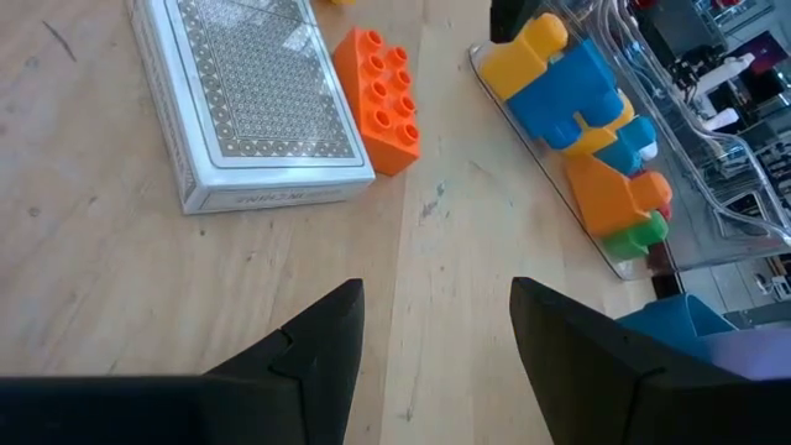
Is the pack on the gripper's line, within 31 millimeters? no
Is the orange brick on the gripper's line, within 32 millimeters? no
